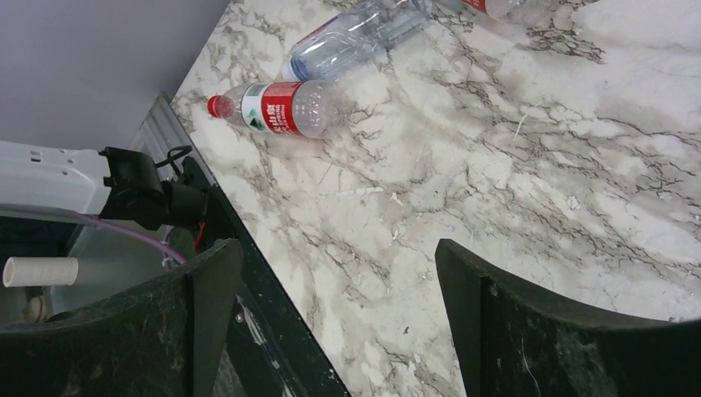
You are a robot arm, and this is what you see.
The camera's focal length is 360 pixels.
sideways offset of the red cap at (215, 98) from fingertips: Left 18.2 centimetres
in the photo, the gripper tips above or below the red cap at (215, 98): Below
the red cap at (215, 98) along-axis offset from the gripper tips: 35.0 centimetres
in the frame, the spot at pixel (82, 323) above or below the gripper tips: Below
